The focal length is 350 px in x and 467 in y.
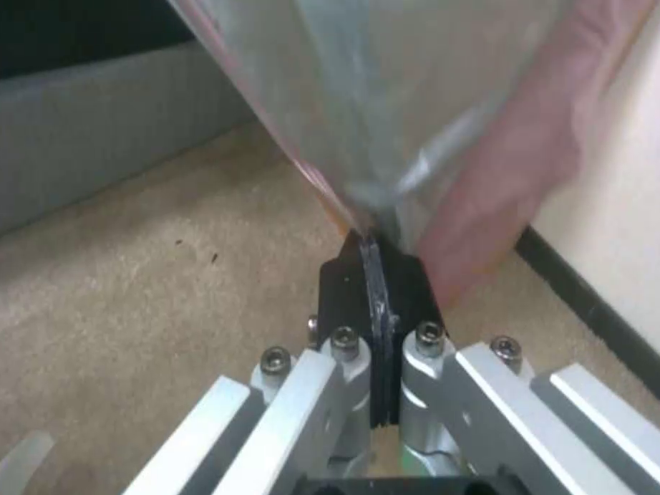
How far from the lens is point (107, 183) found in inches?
27.05

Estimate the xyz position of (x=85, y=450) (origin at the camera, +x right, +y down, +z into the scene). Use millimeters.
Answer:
(-328, 205, 465)

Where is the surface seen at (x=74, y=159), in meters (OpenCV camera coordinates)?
(-0.466, -0.120, 0.628)

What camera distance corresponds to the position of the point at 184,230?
66.5 centimetres

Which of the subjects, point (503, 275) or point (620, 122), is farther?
point (503, 275)

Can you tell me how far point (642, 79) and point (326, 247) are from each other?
0.515m

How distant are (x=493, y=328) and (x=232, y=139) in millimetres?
630

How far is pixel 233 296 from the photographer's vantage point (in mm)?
610

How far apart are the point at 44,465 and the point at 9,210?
356 mm

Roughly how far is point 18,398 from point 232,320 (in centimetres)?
29.5

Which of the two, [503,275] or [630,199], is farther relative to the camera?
[503,275]

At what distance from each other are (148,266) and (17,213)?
244mm

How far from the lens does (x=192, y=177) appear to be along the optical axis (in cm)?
73.4

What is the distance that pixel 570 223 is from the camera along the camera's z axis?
2.014 ft

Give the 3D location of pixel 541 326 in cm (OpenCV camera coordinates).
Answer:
(39.7, 11.1, 63.9)

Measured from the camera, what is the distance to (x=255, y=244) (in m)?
0.667

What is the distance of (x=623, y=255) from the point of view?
54.2cm

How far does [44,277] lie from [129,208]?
0.528ft

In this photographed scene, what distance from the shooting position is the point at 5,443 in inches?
17.89

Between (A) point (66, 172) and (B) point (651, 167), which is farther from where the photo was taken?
(A) point (66, 172)

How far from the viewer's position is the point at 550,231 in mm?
654
